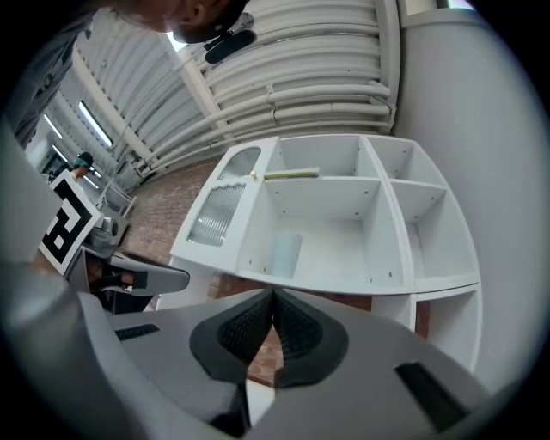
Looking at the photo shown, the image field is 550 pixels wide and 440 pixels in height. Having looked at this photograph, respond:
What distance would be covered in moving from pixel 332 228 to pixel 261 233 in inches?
12.29

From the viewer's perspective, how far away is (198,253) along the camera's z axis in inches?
13.75

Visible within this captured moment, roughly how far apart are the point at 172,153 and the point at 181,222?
1.282 meters

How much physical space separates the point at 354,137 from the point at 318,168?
1.096 ft

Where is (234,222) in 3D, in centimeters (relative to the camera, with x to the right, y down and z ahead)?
(-11.7, 0.2, 36.5)

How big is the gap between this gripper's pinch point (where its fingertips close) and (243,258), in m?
0.244

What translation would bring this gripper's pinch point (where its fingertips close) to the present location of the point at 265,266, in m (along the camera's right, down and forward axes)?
(-0.030, 0.117, 0.366)

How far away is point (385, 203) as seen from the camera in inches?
11.85

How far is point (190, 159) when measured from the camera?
1.575 meters

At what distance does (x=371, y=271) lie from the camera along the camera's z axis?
36.1 cm

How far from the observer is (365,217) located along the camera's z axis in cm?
45.5

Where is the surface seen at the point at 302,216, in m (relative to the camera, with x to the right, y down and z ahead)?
(0.129, -0.021, 0.587)

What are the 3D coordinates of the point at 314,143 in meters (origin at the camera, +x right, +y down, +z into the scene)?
(0.191, -0.379, 0.564)

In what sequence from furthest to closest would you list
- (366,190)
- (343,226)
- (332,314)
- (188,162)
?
(188,162)
(343,226)
(366,190)
(332,314)

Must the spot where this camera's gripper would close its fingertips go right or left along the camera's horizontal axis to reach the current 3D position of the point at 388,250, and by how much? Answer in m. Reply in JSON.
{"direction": "right", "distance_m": 0.307}

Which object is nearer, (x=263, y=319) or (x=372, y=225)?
(x=263, y=319)

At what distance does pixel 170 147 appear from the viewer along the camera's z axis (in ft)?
4.624

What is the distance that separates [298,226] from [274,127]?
3.421 feet

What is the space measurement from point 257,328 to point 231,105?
1899 millimetres

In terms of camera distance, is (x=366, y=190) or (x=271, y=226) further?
(x=271, y=226)

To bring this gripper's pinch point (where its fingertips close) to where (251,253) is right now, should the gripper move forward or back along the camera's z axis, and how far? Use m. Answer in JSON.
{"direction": "forward", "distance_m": 0.268}

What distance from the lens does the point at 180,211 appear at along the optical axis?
3.439 ft

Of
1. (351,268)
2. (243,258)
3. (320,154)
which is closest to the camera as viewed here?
(243,258)

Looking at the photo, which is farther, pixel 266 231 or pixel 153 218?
pixel 153 218

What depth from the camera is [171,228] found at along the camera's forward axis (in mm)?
971

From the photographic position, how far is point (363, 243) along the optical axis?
469 millimetres

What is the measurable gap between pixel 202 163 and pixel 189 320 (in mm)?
1859
